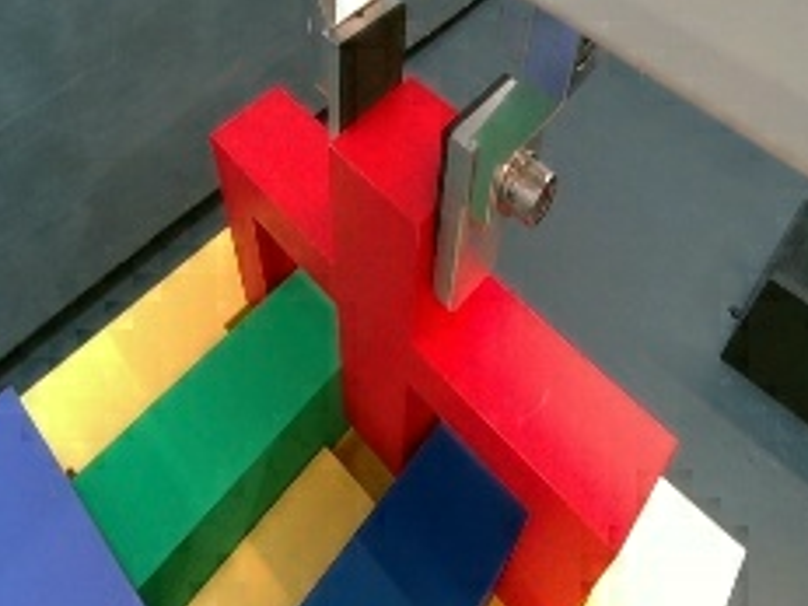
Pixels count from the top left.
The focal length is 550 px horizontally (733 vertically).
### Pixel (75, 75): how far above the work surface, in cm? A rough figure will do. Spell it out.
Seven centimetres

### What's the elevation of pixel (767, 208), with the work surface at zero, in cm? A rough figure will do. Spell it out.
Zero centimetres

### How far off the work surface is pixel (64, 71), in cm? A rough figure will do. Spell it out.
Seven centimetres

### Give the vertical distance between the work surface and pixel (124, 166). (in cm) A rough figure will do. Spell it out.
Four centimetres

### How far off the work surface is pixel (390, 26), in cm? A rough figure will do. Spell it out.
Seventeen centimetres

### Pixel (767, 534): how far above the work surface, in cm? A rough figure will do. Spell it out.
Zero centimetres

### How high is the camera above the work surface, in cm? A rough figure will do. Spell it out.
Twenty-three centimetres

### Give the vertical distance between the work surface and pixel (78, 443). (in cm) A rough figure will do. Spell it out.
Five centimetres

